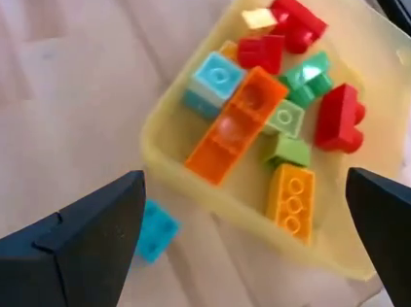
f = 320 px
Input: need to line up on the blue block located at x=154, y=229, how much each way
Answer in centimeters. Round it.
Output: Left by 6 cm and down by 8 cm.
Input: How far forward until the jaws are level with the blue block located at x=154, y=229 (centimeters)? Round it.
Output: 8 cm.
